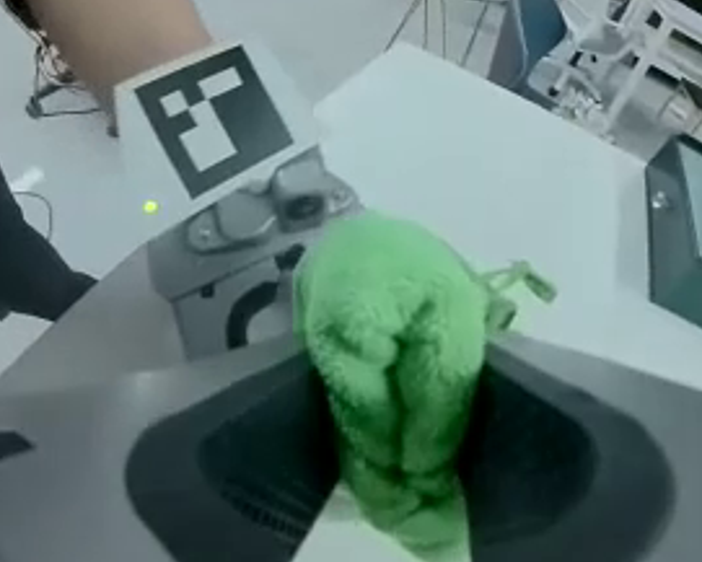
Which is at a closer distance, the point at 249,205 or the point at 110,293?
the point at 249,205

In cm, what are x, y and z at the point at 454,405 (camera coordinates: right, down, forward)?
(2.1, 2.8, 8.6)

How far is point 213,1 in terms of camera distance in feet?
6.454

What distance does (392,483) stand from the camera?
0.097 metres

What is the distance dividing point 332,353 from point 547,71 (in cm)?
258.6

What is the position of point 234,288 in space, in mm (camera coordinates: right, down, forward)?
(-53, 5, 182)

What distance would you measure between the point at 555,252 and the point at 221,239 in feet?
1.049

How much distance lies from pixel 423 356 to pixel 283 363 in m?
0.030

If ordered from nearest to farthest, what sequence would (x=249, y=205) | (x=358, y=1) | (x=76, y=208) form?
(x=249, y=205) → (x=76, y=208) → (x=358, y=1)

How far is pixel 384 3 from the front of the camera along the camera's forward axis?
2.257m

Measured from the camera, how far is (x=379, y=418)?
3.56 inches

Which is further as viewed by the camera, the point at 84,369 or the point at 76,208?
the point at 76,208

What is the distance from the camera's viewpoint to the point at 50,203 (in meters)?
1.192

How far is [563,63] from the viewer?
192.9cm

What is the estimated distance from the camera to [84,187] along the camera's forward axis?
1.238m

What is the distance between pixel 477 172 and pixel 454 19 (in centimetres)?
255.7

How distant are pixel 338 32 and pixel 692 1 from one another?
285.9 centimetres

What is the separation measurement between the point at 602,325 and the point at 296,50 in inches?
81.35

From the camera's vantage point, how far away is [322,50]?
190.4cm

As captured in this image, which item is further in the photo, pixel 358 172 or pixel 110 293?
pixel 358 172

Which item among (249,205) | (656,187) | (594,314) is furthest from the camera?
(656,187)

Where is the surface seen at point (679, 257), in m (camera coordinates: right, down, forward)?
(0.315, 0.001, 0.311)

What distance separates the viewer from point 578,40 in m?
1.557
